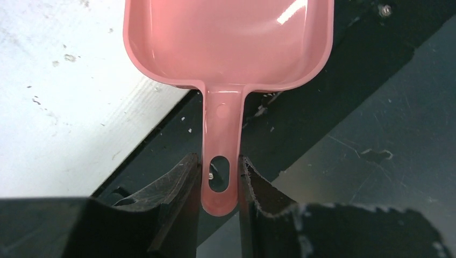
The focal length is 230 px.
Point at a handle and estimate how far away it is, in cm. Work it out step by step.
Pixel: (223, 100)
Endpoints: (220, 215), (224, 86)
Apparent size = √((224 - 220)² + (215 - 86)²) = 129 px
Real size ≈ 8.3 cm
Distance from the camera = focal length · real size / apparent size = 230 · 8.3 / 129 = 14.8 cm
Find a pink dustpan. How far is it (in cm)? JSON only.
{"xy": [230, 48], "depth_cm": 16.7}
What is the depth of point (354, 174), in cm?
26.8
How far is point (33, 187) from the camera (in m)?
0.273
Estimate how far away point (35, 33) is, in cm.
22.8
